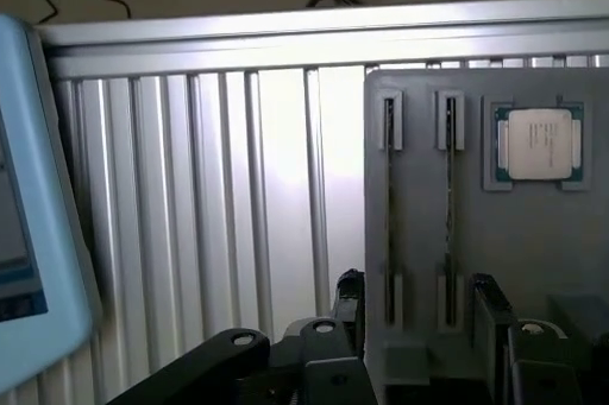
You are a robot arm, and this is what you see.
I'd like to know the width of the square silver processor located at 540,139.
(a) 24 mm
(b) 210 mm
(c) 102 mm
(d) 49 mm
(d)
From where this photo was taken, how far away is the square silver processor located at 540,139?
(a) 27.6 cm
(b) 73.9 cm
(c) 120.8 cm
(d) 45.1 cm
(a)
